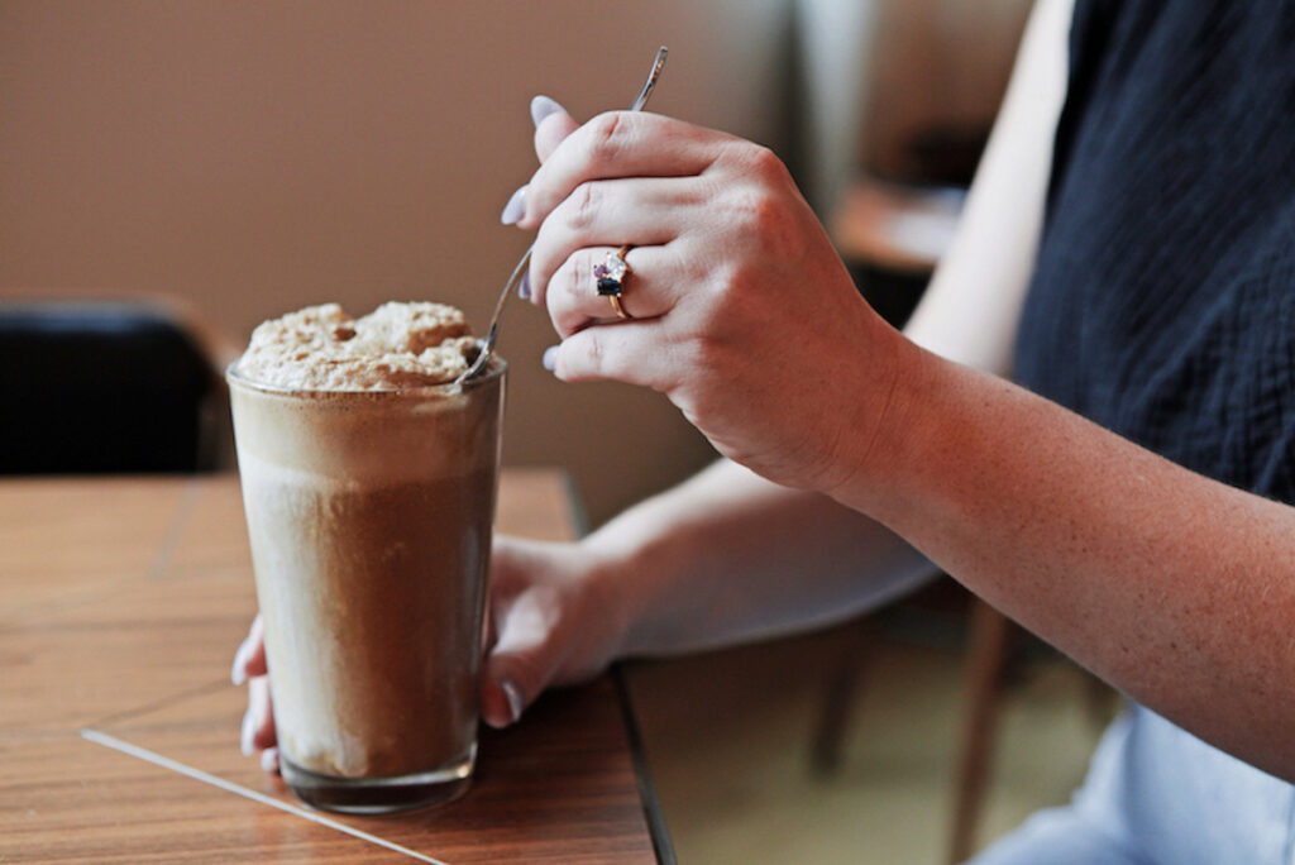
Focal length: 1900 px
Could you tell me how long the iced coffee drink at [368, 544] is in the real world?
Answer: 159 millimetres
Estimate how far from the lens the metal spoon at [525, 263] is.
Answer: 626 millimetres
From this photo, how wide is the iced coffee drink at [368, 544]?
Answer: 76 millimetres
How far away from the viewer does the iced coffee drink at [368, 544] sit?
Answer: 602 millimetres
